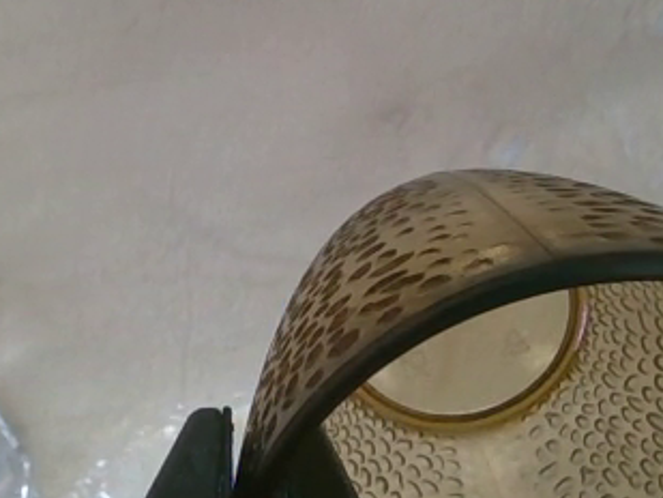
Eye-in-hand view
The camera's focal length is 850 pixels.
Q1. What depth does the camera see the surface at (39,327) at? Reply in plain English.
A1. Around 25.6 cm.

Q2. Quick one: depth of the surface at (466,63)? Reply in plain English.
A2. Roughly 23.9 cm.

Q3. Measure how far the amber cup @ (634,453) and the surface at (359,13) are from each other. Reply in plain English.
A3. Around 14.6 cm, point to point.

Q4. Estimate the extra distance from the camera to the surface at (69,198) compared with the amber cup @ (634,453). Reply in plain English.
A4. 11.3 cm.

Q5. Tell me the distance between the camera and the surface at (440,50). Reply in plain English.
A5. The surface at (440,50) sits about 23.9 cm away.

